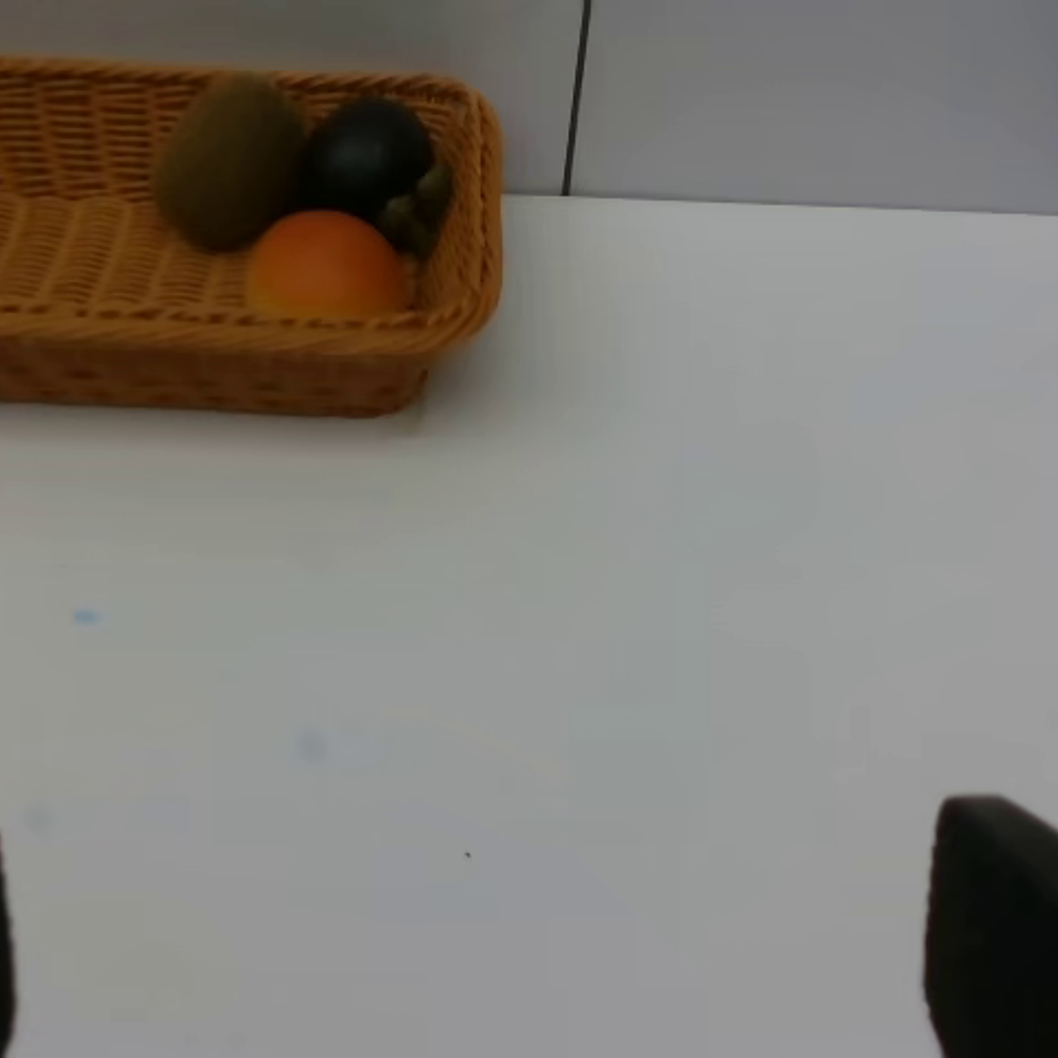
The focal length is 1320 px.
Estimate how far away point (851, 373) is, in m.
0.610
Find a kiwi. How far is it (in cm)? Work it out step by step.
Pixel: (230, 164)
Opposite edges: (175, 228), (289, 99)
Apparent span = sqrt((289 - 175)^2 + (228 - 99)^2) = 172 px
True span ≈ 8.0 cm
Distance from the camera = focal length * true span / apparent span = 1320 * 8.0 / 172 = 61.4 cm
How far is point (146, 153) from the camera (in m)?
0.675
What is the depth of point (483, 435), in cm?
57.7
